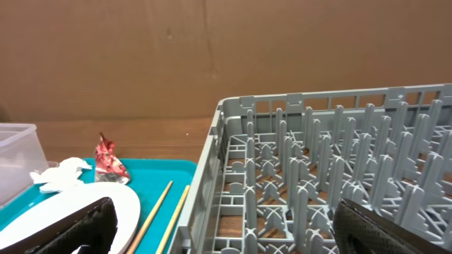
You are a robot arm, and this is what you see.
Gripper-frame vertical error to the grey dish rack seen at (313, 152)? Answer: down 0.132 m
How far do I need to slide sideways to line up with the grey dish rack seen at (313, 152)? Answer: right 0.151 m
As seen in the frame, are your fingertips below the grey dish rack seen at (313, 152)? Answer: yes
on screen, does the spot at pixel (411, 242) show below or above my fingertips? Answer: below
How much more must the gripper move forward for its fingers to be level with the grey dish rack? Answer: ~0.266 m
